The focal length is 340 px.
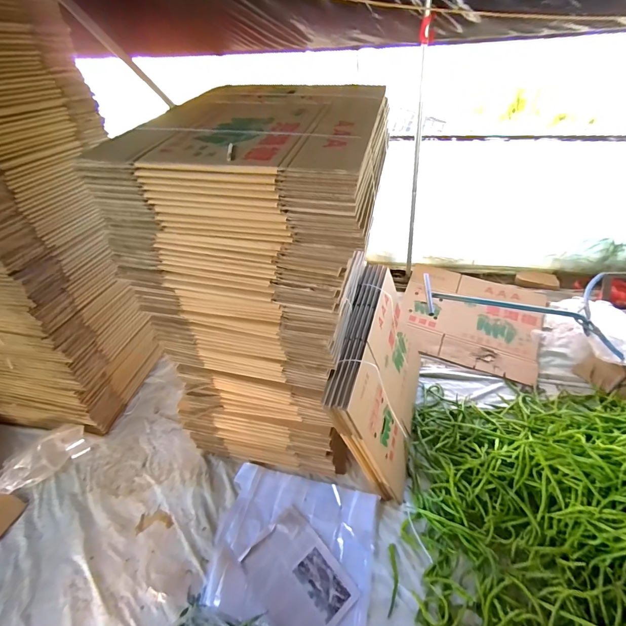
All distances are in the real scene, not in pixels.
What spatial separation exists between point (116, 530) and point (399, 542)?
1016 mm

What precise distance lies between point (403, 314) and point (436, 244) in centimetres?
45.5

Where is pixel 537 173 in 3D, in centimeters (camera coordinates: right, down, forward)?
(110.1, -68.4, 169.0)

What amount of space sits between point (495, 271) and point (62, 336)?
217.6 cm

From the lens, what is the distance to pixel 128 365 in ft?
5.187

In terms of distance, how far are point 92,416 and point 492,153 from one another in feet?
7.018

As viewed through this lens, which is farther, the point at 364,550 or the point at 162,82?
the point at 162,82

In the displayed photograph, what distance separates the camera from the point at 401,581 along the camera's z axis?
3.736 ft

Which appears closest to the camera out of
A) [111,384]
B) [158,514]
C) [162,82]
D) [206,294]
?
[206,294]

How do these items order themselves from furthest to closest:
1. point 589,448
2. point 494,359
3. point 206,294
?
point 494,359
point 589,448
point 206,294

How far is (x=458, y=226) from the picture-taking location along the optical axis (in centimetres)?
193.3

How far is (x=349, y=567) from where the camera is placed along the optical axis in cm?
116.7

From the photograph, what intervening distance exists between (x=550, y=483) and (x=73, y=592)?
1.606 metres

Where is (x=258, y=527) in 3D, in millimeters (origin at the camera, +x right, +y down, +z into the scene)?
(-198, 783, 1257)

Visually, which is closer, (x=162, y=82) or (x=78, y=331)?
(x=78, y=331)

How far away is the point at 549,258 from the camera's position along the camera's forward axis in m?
1.921

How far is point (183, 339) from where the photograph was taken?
1.141 meters

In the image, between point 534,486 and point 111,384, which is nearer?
point 534,486

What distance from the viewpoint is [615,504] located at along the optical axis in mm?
1037

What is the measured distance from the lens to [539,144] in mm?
1591

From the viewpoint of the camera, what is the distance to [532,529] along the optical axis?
3.800 feet

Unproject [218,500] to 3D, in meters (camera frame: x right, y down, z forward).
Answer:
(-0.359, 0.709, 1.303)

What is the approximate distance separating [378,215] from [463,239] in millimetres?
511
